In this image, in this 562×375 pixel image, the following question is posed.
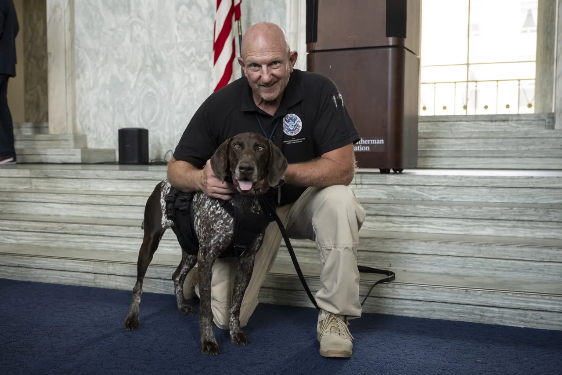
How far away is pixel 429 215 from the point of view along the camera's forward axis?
2.94 meters

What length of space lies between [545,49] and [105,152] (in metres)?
5.68

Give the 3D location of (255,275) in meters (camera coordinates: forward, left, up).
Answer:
(2.21, 0.10, -0.36)

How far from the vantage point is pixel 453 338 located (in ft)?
6.64

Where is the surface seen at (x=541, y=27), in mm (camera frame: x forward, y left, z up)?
(7035, -3402, 2081)

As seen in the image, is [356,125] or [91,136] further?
[91,136]

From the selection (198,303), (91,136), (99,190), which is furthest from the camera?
(91,136)

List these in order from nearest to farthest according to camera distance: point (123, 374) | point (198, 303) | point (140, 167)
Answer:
point (123, 374) → point (198, 303) → point (140, 167)

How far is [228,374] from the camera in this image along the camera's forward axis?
1.72 meters

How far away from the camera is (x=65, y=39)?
5902 mm

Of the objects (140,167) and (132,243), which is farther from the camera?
(140,167)

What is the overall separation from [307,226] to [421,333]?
0.61 meters

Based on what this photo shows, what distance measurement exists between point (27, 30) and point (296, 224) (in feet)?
23.8

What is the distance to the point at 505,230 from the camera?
2.79m

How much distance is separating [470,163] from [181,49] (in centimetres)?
310

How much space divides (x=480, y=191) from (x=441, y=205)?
1.21ft

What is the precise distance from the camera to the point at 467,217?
9.39 feet

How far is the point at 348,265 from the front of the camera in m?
1.93

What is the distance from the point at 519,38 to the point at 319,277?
8.04 metres

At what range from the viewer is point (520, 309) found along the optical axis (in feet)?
7.08

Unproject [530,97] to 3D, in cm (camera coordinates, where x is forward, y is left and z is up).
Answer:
(898, -415, 150)

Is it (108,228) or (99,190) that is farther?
(99,190)

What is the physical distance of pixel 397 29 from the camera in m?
3.52
